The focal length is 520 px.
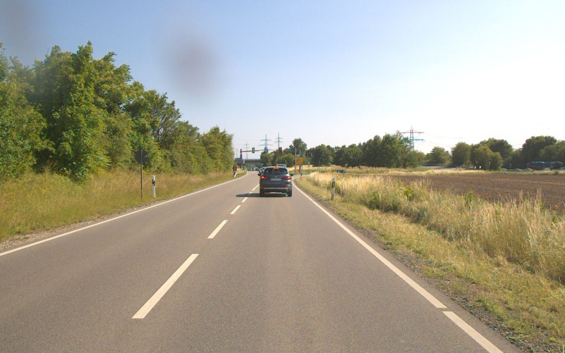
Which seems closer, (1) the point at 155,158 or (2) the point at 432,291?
(2) the point at 432,291

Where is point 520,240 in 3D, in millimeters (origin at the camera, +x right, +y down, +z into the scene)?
(4439, 1129, 9616)

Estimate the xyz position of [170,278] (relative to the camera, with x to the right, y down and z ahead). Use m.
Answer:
(-1.53, 1.33, 7.07)

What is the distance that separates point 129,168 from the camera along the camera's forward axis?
37.1 meters

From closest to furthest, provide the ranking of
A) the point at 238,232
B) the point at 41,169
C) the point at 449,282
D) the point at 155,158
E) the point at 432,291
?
the point at 432,291, the point at 449,282, the point at 238,232, the point at 41,169, the point at 155,158

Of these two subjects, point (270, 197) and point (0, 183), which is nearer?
point (0, 183)

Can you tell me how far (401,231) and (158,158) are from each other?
95.7 ft

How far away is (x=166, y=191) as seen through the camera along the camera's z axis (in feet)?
88.7

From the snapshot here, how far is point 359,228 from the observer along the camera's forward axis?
13380 millimetres

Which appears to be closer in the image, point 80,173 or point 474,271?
point 474,271

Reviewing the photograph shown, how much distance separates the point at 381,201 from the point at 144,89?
949 inches

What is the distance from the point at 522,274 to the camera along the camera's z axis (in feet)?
25.7

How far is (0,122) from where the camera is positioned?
57.4ft

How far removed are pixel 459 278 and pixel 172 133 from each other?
4182 cm

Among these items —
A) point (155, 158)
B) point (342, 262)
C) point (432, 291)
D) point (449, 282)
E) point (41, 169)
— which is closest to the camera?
point (432, 291)

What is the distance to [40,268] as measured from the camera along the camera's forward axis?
7.76 meters

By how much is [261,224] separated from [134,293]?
789cm

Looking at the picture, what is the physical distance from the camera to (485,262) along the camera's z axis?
29.0ft

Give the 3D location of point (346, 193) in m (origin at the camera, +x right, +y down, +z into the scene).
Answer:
(3.66, 0.92, 29.50)

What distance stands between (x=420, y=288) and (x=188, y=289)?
9.80 feet

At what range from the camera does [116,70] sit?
113 feet

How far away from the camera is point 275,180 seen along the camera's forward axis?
89.9ft

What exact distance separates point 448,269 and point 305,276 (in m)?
2.39
